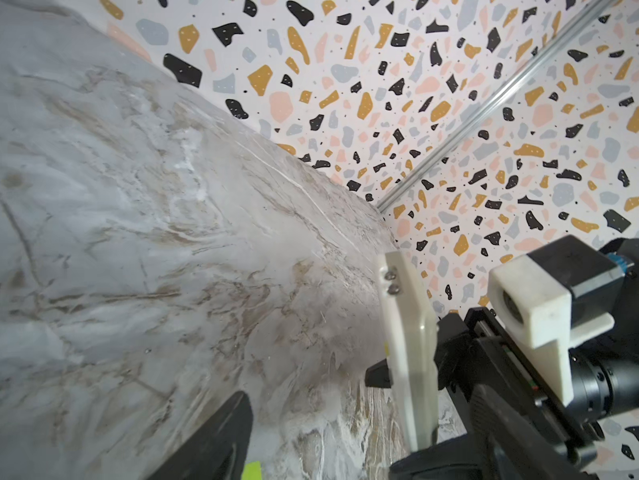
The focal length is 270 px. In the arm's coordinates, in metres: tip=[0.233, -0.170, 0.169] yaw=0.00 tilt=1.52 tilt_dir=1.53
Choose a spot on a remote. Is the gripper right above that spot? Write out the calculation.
Remote: pixel (409, 353)
Where the gripper would land: below the image
Gap right in the image ≈ 0.007 m
Gap up in the image ≈ 0.013 m
Image right, in the arm's axes = (cos(yaw), sin(yaw)) = (cos(0.00), sin(0.00)) = (1.000, 0.000)
Image up, in the arm's axes = (-sin(yaw), cos(yaw)) = (0.000, 1.000)
Move = gap right × image right + gap up × image up = 0.007 × (1.000, 0.000) + 0.013 × (0.000, 1.000) = (0.007, 0.013) m
Goal = tip + move = (0.233, -0.170) + (0.007, 0.013) = (0.240, -0.157) m
Length of the move = √(0.007² + 0.013²) = 0.015 m
Lined up (within 0.02 m)? 0.015 < 0.02, so yes
